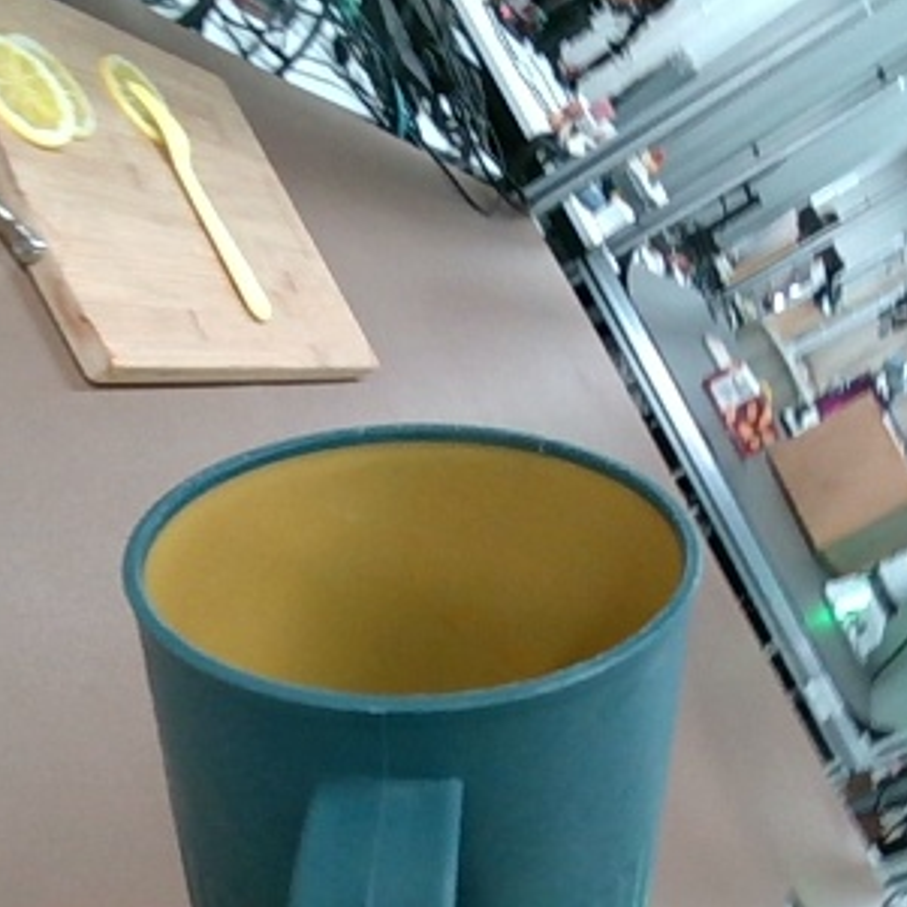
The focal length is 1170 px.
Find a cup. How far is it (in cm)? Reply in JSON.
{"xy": [417, 631], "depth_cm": 20.2}
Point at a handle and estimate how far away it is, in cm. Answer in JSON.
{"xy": [375, 875], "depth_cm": 12.2}
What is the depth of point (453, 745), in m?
0.131
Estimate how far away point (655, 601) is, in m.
0.173
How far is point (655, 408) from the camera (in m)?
2.254
